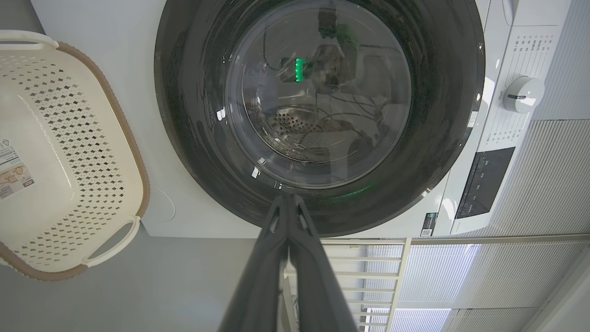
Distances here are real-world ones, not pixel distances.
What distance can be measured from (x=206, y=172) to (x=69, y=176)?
0.252 m

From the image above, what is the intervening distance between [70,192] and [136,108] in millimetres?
194

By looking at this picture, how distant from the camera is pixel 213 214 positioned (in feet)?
1.559

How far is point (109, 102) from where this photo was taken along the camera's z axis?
1.106ft

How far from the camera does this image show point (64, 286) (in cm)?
36.4

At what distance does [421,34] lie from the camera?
271mm

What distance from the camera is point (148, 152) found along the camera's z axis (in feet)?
1.360

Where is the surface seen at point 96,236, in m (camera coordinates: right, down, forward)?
(-0.301, 0.107, 0.330)

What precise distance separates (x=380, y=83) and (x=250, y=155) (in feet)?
0.781

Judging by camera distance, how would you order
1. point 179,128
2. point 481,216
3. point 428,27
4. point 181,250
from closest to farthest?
point 428,27 → point 179,128 → point 481,216 → point 181,250

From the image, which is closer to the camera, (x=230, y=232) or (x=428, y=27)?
(x=428, y=27)

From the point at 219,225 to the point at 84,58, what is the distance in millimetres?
364

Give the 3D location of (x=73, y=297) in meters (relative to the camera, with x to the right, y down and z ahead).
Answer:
(-0.393, 0.234, 0.377)

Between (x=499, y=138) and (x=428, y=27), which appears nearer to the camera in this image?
(x=428, y=27)

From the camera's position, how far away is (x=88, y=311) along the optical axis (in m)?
0.401

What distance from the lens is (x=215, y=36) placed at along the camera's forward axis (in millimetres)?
290

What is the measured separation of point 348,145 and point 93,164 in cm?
44.4

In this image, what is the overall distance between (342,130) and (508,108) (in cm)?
24.1

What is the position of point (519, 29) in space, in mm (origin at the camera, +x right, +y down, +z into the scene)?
(281, -171, 260)

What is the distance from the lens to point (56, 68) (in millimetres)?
291

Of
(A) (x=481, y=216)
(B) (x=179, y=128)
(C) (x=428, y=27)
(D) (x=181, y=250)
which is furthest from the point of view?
(D) (x=181, y=250)

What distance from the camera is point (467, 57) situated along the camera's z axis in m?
0.254

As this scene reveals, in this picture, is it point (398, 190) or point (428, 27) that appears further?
point (398, 190)
